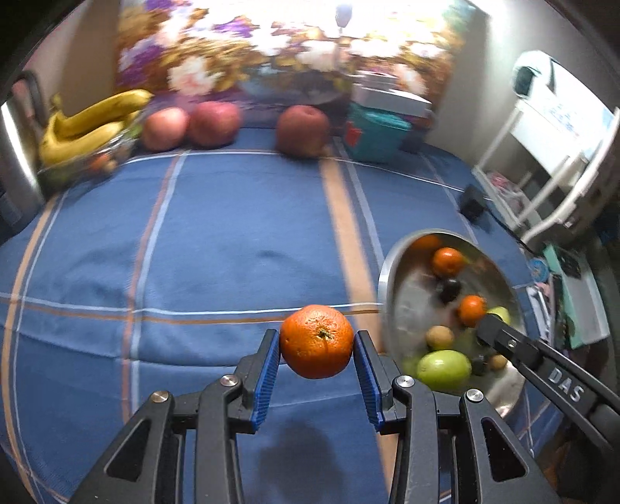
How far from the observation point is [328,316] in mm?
115

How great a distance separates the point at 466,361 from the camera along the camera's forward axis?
0.17 metres

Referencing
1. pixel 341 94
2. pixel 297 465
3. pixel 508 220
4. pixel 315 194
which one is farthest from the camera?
pixel 508 220

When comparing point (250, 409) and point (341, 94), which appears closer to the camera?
point (250, 409)

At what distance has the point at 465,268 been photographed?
0.27 meters

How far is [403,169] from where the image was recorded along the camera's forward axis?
1.191 ft

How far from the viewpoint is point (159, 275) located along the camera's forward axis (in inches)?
7.18

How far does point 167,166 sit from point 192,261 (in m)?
0.16

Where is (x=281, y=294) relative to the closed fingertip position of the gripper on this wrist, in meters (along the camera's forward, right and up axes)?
(0.072, -0.028, 0.016)

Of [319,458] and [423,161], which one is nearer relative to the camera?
[319,458]

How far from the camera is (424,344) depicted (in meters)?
0.21

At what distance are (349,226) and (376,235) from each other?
0.03m

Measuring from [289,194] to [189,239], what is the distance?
12.2cm

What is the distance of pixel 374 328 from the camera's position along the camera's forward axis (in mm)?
206

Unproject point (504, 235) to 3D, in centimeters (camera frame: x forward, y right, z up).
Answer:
(36.7, 39.1, 7.6)

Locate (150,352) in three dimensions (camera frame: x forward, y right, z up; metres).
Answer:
(0.150, -0.130, -0.063)

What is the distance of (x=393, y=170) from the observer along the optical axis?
0.35 metres

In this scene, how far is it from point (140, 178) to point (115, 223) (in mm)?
78

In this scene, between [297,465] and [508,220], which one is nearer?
[297,465]

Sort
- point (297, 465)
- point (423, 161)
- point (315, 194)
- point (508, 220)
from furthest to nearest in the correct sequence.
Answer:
point (508, 220) > point (423, 161) > point (315, 194) > point (297, 465)

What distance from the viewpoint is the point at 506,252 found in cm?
33.9

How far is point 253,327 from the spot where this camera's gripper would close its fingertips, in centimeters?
7.2

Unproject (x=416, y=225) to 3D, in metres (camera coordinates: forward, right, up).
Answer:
(0.292, 0.137, 0.063)

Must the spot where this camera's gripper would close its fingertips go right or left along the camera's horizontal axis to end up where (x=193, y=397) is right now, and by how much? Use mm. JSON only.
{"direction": "left", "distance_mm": 43}

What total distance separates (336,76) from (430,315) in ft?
1.22

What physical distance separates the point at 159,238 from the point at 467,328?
0.35 metres

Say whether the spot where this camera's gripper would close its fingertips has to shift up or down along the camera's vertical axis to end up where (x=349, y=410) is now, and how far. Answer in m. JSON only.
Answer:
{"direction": "down", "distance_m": 0.075}
